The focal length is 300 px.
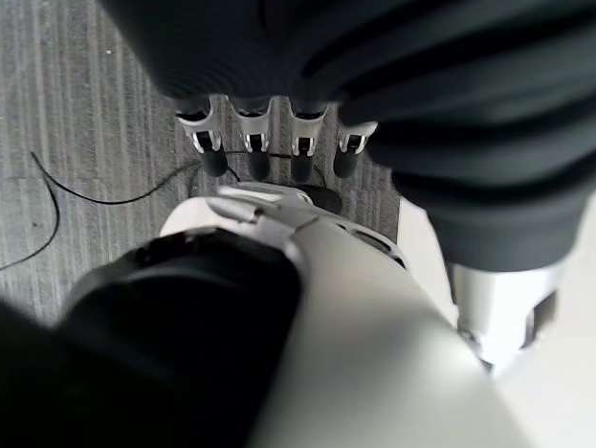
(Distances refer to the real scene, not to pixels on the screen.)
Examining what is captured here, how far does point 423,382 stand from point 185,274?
71 millimetres

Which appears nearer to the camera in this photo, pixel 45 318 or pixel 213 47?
pixel 213 47

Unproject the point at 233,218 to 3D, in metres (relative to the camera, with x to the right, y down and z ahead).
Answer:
(-0.028, -0.002, 0.129)

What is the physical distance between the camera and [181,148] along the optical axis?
2.119 ft

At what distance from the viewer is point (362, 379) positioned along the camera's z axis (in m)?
0.068

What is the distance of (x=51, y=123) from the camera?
628 millimetres

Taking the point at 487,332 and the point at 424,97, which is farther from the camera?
the point at 487,332

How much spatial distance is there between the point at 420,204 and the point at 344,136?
0.091 meters

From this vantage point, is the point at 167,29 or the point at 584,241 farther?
the point at 584,241

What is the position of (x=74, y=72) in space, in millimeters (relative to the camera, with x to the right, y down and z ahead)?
(-452, -305, 620)

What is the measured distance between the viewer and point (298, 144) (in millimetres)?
168

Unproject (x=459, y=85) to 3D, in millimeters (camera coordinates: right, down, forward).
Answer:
(26, -22, 49)

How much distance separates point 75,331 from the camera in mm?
64

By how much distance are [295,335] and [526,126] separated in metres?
0.066

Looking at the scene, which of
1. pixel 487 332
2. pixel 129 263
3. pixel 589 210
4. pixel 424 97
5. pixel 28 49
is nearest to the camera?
pixel 424 97

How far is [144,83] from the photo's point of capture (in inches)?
24.82

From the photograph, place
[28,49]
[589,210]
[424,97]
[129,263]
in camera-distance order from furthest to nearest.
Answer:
[28,49] → [589,210] → [129,263] → [424,97]

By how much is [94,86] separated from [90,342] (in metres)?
0.740

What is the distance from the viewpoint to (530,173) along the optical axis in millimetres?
51

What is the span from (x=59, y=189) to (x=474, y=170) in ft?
2.626

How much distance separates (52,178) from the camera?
2.101ft

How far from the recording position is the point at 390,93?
0.057 m

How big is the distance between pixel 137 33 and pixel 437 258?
50.8 cm
